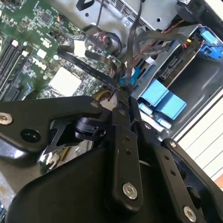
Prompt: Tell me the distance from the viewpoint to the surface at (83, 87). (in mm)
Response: Depth: 345 millimeters.

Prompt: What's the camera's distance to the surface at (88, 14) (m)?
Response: The depth is 0.313 meters.

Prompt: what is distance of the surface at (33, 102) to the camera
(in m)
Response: It's about 0.087 meters away.

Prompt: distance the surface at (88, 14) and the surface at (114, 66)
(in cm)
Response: About 9.8 centimeters.

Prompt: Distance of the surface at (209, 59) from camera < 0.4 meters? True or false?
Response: true

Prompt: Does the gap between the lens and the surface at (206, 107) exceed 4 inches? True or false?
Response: true

